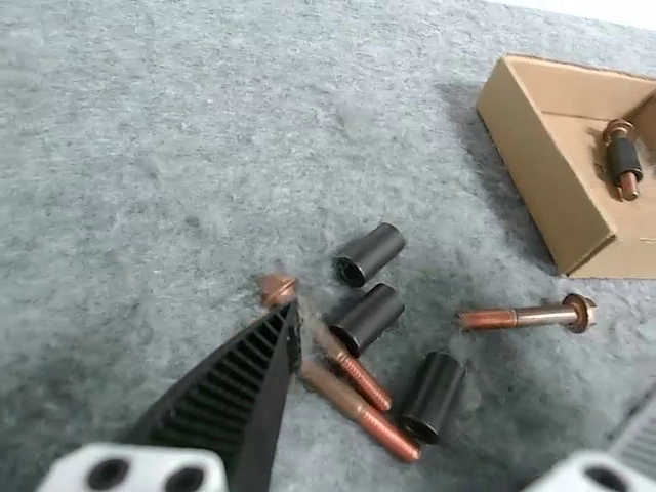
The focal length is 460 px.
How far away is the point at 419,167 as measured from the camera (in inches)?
10.35

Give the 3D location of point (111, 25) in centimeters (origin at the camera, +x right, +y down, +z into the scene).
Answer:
(-12.9, -13.4, 27.8)

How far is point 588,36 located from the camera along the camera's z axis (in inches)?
15.99

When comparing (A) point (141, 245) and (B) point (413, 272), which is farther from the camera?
(B) point (413, 272)

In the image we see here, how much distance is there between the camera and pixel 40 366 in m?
0.164

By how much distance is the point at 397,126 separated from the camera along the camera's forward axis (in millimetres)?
279

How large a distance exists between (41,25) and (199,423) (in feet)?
0.912

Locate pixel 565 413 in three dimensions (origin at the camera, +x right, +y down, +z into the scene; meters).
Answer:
(0.101, 0.070, 0.196)

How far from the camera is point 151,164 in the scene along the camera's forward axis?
0.224m

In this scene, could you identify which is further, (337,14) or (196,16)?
(337,14)

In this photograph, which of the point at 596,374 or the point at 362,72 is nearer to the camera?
the point at 596,374

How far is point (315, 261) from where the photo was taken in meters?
0.212

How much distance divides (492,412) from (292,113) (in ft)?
0.610

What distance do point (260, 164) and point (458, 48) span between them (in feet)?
0.656

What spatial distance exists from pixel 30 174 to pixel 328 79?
0.174 metres

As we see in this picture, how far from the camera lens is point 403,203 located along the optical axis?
24.4 cm

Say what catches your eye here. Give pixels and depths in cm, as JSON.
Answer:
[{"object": "lone bolt", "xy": [528, 317], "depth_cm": 21.2}]

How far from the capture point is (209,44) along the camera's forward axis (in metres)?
0.287
